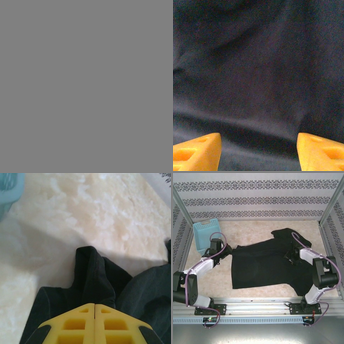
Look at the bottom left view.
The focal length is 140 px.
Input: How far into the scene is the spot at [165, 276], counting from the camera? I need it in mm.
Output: Looks like 356 mm.
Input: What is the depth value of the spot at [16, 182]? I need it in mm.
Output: It's roughly 110 mm from the lens.
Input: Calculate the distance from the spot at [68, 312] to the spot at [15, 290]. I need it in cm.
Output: 12.0 cm or so.
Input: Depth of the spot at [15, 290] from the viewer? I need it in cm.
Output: I'd estimate 17.1 cm.
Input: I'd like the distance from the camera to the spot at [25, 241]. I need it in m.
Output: About 0.186 m.
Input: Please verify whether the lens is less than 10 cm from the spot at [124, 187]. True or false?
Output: False
